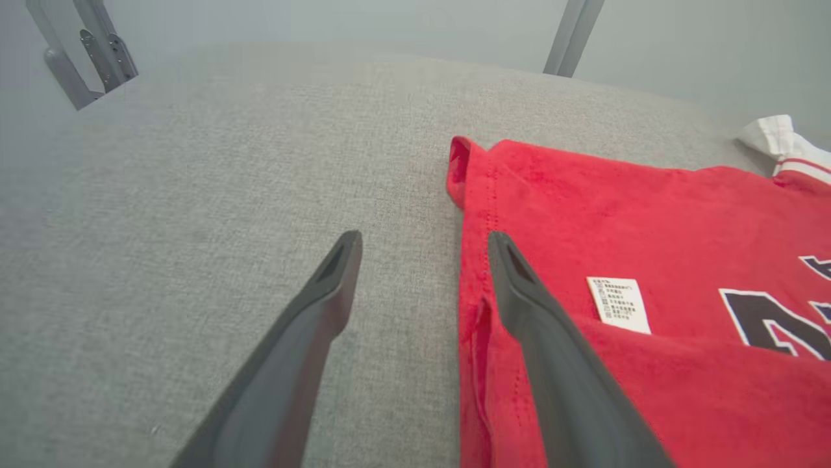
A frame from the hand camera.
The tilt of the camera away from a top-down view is 40 deg.
